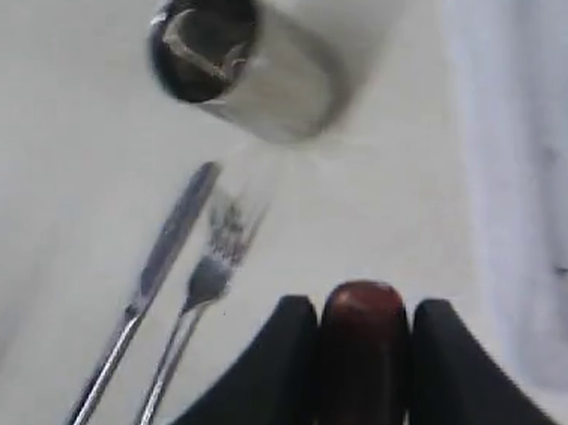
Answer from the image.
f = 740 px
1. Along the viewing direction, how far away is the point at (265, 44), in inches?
12.9in.
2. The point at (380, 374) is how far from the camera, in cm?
11.1cm.
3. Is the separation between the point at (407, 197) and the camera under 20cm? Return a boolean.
False
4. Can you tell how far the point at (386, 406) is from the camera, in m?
0.112m.
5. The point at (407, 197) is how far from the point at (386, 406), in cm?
25.9cm.
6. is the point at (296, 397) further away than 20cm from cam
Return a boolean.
False
